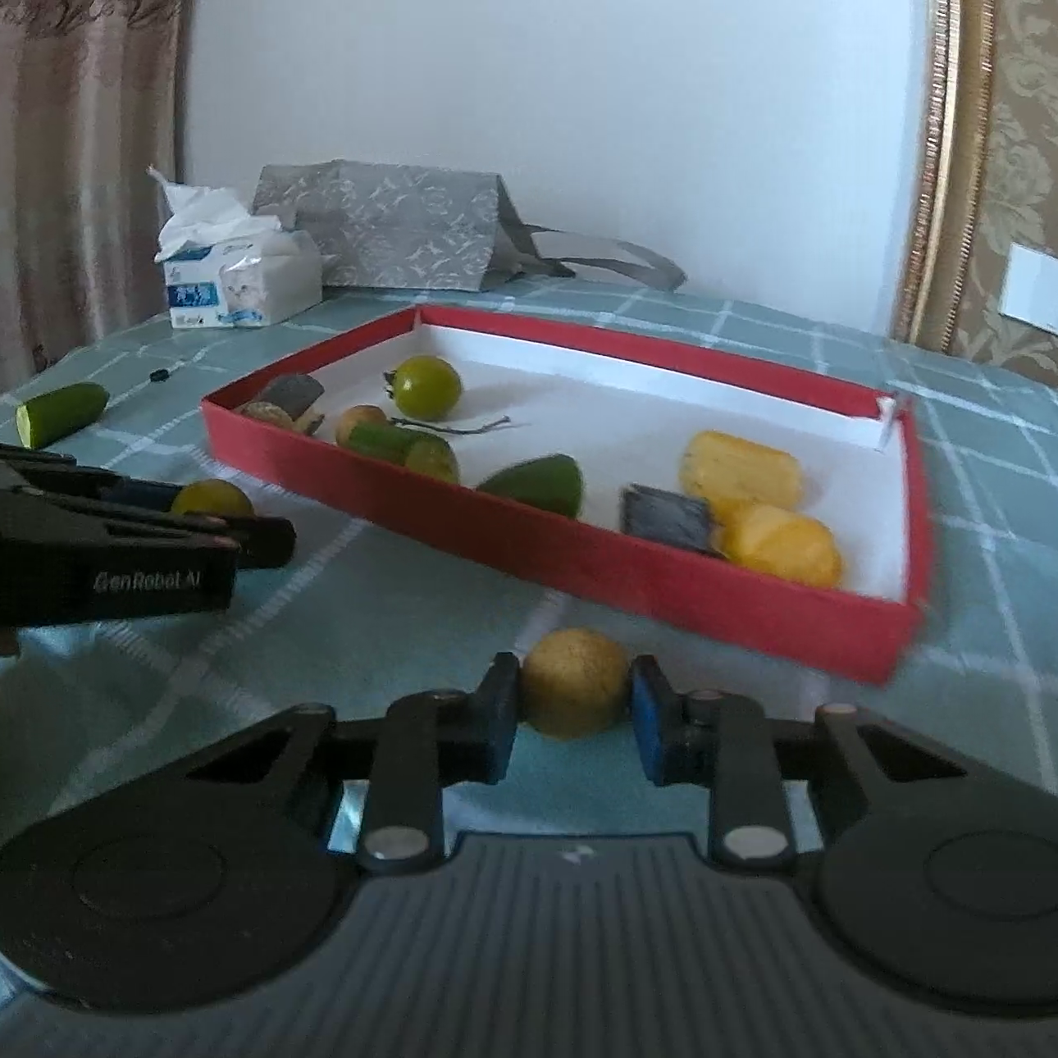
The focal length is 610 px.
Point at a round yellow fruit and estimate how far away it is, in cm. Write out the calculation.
Location: (573, 673)
Edge pixels: (574, 628), (574, 737)
Apparent size = 737 - 628 = 109 px
Real size ≈ 2.5 cm
Distance from the camera = focal length * real size / apparent size = 610 * 2.5 / 109 = 14.0 cm
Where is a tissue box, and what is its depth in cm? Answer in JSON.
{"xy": [254, 281], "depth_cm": 44.7}
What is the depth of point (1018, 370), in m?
0.597
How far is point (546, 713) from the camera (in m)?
0.130
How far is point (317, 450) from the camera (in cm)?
22.9
